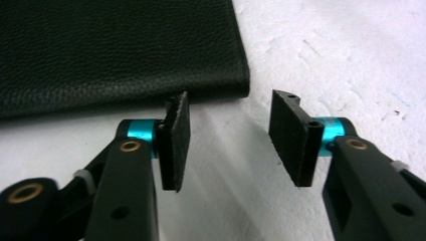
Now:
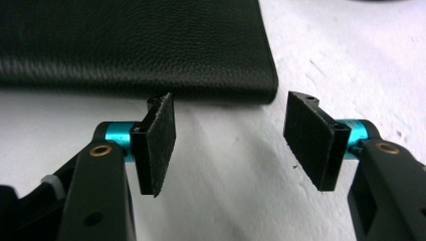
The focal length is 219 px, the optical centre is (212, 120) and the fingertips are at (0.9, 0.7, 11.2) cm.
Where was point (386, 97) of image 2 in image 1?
[383, 75]
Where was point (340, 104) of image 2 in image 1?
[334, 84]
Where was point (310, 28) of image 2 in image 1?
[304, 6]
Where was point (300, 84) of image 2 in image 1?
[293, 65]
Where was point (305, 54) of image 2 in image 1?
[299, 34]
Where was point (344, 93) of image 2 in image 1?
[339, 73]
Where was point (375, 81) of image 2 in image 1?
[372, 59]
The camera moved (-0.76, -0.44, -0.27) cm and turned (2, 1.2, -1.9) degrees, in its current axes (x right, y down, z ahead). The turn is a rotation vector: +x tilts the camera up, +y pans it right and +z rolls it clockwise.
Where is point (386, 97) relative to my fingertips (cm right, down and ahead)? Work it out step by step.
In image 1: (383, 75)
Lens distortion: small
Without the rotation = (383, 75) rotated by (-2, -1.2, 1.9) degrees = (376, 89)
Parallax in x = 376 - 386 = -10 px
Pixels from centre = 376 - 212 = 164 px
Depth = (focal length * move right - pixels from centre * move ahead) / parallax = (219 * (-0.76) - 164 * (-0.27)) / (-10) = (-166.44 - (-44.28)) / (-10) = -122.16 / (-10) = 12.2 cm
Right of the camera = (x - centre x) * depth / focal length = (386 - 212) * 12.2 / 219 = 9.7 cm
Down from the camera = (y - centre y) * depth / focal length = (97 - 120) * 12.2 / 219 = -1.3 cm
Offset = (right, down, depth) - fingertips = (9.7, -1.3, 12.2) - (0.9, 0.7, 11.2) = (8.8, -2.0, 1.0) cm
Between the fingers? no
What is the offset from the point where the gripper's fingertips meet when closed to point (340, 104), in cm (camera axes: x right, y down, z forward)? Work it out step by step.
In image 1: (334, 84)
Lens distortion: small, but there's too little parallax to triangulate reliably
Estimated depth ~ 12.3 cm
Right of the camera = (x - centre x) * depth / focal length = (340 - 212) * 12.3 / 219 = 7.2 cm
Down from the camera = (y - centre y) * depth / focal length = (104 - 120) * 12.3 / 219 = -0.9 cm
Offset = (right, down, depth) - fingertips = (7.2, -0.9, 12.3) - (0.9, 0.7, 11.2) = (6.3, -1.6, 1.1) cm
Between the fingers? no
